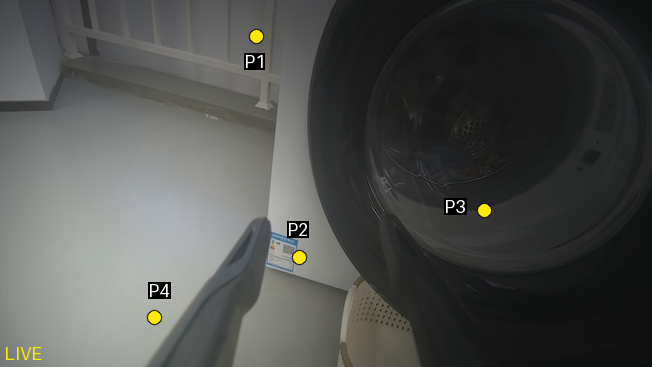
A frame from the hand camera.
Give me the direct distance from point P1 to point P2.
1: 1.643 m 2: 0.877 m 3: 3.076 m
2: 0.877 m

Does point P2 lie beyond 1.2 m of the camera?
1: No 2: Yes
1: No

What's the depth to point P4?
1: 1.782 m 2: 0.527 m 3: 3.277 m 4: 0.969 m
2: 0.527 m

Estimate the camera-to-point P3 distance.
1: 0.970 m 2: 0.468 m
2: 0.468 m

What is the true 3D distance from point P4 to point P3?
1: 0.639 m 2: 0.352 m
1: 0.639 m

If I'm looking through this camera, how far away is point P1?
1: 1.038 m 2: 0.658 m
1: 1.038 m

